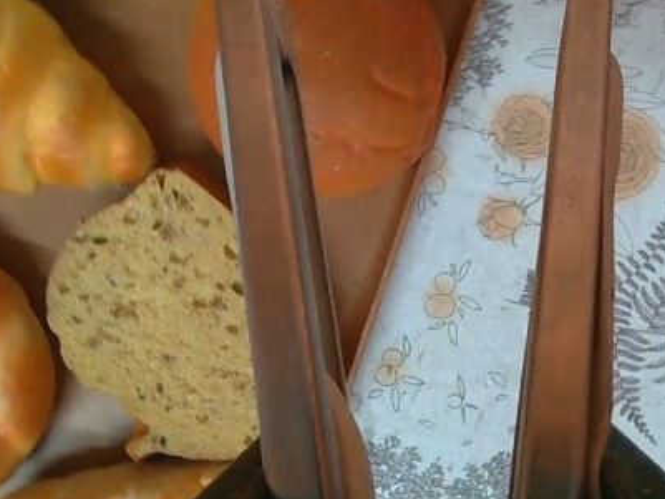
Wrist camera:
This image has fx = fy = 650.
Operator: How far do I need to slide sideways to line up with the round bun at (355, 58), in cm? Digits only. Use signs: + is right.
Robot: -2.4
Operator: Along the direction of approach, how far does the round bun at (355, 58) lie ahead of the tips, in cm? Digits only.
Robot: 14.0
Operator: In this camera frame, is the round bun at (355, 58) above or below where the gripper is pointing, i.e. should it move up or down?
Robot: up
